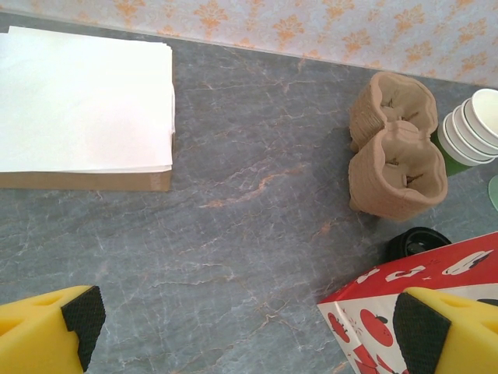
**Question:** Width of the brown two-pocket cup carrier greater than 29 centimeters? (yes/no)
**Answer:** No.

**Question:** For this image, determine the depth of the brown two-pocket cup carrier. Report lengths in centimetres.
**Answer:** 42.4 centimeters.

